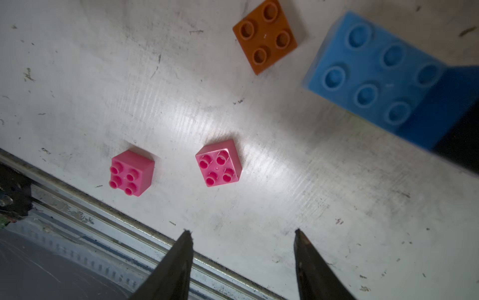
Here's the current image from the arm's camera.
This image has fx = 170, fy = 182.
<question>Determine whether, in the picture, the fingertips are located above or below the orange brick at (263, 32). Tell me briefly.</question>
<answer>In the picture, the fingertips are below the orange brick at (263, 32).</answer>
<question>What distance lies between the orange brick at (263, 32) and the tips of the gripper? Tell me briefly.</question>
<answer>Estimated at 4.8 inches.</answer>
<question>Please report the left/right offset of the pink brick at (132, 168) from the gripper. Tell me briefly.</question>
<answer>Roughly 4.3 inches to the left.</answer>
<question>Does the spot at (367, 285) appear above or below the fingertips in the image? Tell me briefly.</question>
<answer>In the image, the spot at (367, 285) is below the fingertips.</answer>
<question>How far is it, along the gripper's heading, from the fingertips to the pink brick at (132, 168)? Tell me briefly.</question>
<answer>About 2.9 inches, forward only.</answer>
